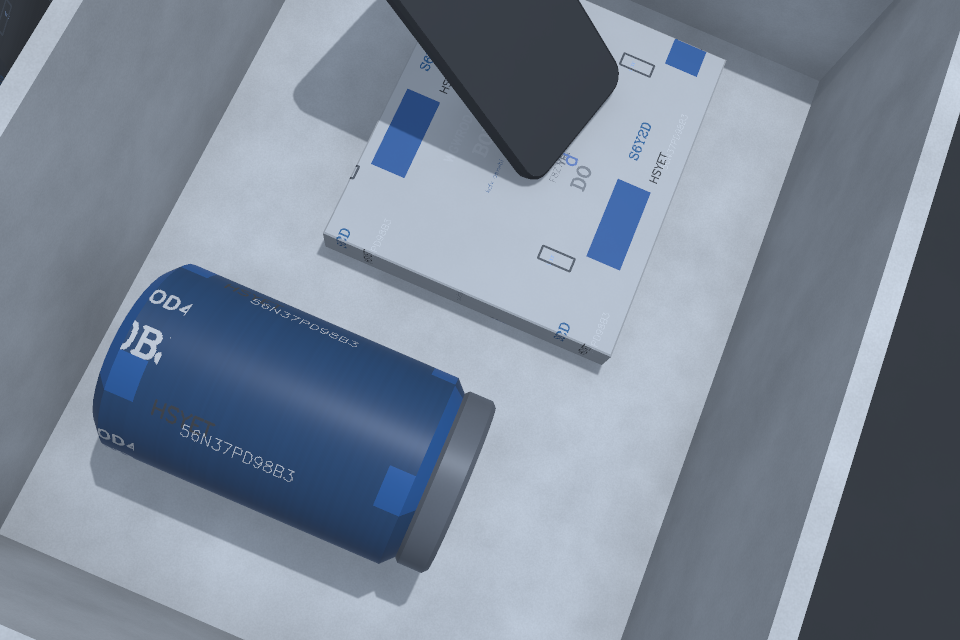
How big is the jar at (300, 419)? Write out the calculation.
Real size ≈ 15.0 cm
Edge pixels: (113, 340), (464, 490)
Apparent size = sqrt((464 - 113)^2 + (490 - 340)^2) = 382 px
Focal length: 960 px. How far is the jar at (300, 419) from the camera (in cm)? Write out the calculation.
Distance = focal length * real size / apparent size = 960 * 15.0 / 382 = 37.7 cm
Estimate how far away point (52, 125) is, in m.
0.333
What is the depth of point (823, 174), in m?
0.443
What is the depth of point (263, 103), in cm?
49.5
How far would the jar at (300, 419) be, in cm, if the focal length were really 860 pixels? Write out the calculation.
Distance = focal length * real size / apparent size = 860 * 15.0 / 382 = 33.8 cm
